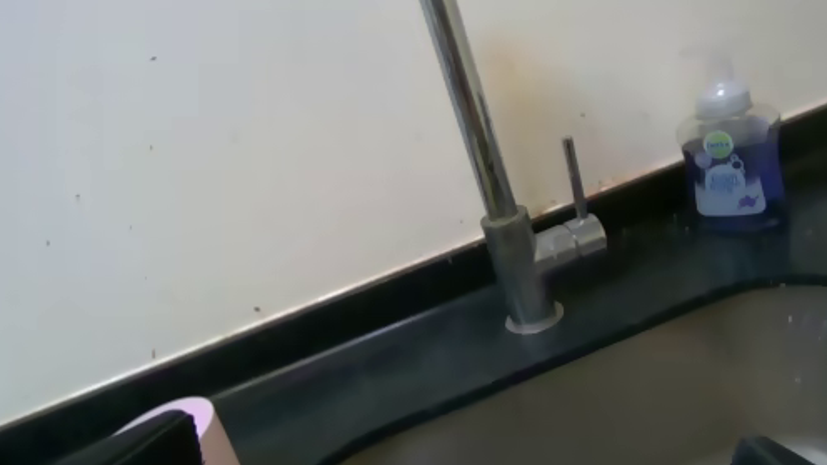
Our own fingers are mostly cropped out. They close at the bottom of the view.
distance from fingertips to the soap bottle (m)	0.444
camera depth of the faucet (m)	0.420
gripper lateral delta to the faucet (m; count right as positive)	0.045
